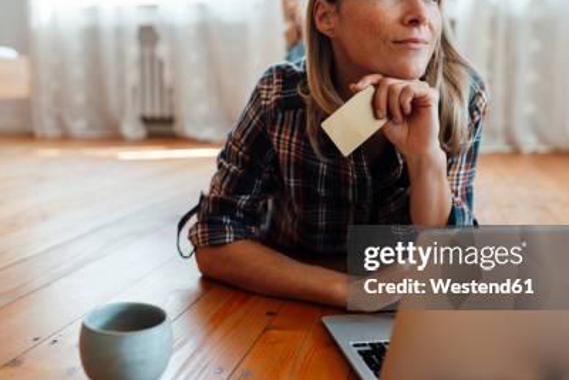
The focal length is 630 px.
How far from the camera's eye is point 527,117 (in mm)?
2985

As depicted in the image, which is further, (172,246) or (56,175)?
(56,175)

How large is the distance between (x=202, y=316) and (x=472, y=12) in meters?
2.43

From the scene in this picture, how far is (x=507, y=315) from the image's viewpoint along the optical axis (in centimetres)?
59

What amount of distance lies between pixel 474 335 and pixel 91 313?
38 centimetres

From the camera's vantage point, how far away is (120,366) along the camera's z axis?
0.61 m

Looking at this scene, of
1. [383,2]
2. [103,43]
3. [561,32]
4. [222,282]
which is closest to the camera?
[383,2]

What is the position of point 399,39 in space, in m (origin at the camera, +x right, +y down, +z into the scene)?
(0.15, -0.20, 0.84)

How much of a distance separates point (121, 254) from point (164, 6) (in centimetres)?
236

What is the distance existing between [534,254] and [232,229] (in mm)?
522

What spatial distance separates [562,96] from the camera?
292 cm

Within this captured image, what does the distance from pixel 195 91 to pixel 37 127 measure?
957 millimetres

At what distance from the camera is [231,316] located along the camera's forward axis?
91 cm

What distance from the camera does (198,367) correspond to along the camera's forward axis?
750 millimetres

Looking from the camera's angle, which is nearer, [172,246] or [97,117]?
[172,246]

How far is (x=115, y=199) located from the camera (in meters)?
1.79

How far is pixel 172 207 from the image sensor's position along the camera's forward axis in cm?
171

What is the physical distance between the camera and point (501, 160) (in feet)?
8.83

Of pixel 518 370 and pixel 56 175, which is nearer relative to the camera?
pixel 518 370

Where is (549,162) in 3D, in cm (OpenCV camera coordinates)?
(108, -11, 260)

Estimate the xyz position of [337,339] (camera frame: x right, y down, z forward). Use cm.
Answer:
(7, 19, 80)

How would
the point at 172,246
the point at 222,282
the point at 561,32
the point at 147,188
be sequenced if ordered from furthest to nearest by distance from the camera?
the point at 561,32
the point at 147,188
the point at 172,246
the point at 222,282

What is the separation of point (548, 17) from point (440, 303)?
2.69m
